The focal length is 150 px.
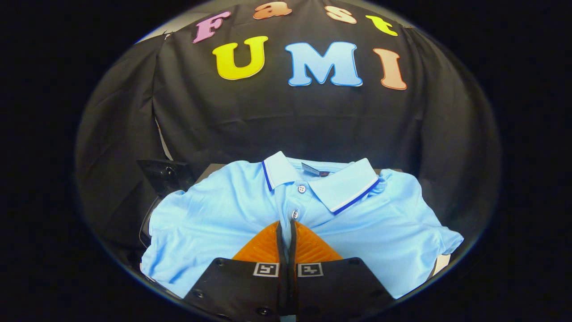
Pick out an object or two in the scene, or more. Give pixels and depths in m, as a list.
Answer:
- light blue polo shirt (214, 219): 0.146 m

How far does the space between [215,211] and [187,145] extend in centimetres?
89.8

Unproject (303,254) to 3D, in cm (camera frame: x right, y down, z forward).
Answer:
(0.8, 6.8, 8.2)

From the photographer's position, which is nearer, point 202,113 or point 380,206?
point 380,206

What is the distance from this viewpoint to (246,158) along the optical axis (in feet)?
2.947

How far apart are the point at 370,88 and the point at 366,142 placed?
33.9 centimetres

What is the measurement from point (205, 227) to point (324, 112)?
2.376 ft

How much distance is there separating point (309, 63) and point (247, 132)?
21.73 inches

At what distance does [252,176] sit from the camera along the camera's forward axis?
21.9 centimetres

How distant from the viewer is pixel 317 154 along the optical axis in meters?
0.832

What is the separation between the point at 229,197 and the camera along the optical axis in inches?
6.92

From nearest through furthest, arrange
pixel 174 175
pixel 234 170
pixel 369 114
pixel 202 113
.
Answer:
pixel 234 170 → pixel 174 175 → pixel 369 114 → pixel 202 113

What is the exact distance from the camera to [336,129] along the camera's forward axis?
718mm

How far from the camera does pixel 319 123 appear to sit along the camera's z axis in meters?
0.721

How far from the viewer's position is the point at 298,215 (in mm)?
148

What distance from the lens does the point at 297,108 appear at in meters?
0.693

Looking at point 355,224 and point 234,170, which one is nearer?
point 355,224

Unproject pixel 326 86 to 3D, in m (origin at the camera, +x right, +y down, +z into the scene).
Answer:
(0.173, -0.446, 0.593)
